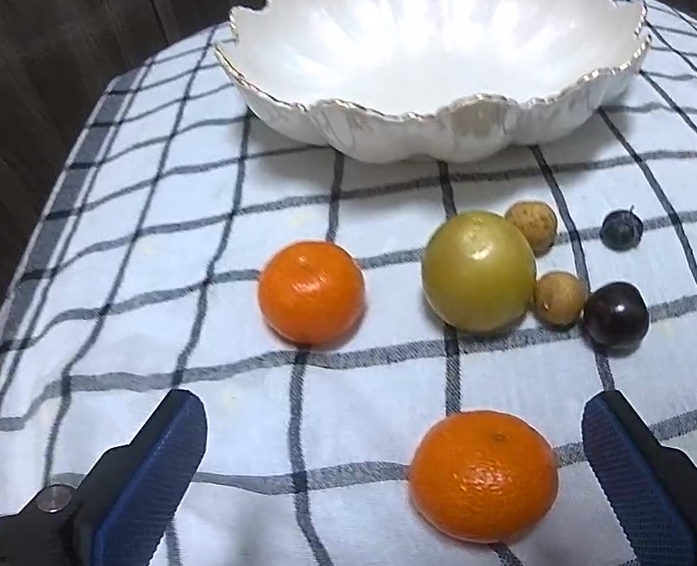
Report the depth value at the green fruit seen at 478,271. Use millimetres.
approximately 185 millimetres
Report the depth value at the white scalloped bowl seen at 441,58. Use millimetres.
approximately 358 millimetres
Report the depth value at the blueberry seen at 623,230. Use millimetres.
approximately 214 millimetres
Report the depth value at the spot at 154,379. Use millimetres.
approximately 218 millimetres
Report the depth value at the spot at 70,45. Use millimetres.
approximately 491 millimetres
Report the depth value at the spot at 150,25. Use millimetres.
approximately 552 millimetres
